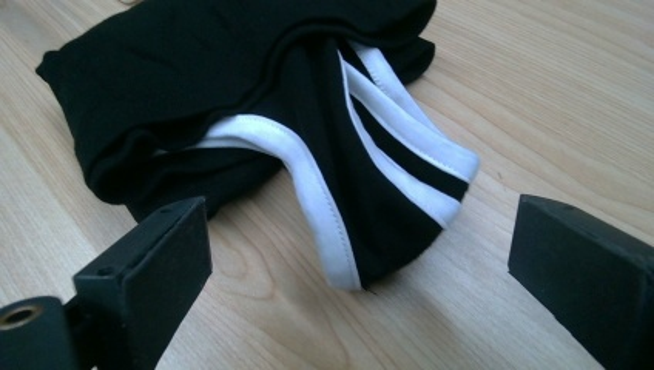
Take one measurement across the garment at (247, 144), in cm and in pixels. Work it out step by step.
Actual size ≈ 13.7 cm
Endpoints: (76, 144), (457, 144)
Size in the image = 457 − 76 = 381 px
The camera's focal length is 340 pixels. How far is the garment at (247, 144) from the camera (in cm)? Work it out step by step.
Distance from the camera = focal length × actual size ÷ size in the image = 340 × 13.7 ÷ 381 = 12.2 cm
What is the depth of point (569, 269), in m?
0.07
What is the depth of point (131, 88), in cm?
13.1
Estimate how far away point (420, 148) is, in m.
0.12
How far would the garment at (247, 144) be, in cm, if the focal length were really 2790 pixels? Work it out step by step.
Distance from the camera = focal length × actual size ÷ size in the image = 2790 × 13.7 ÷ 381 = 100.3 cm
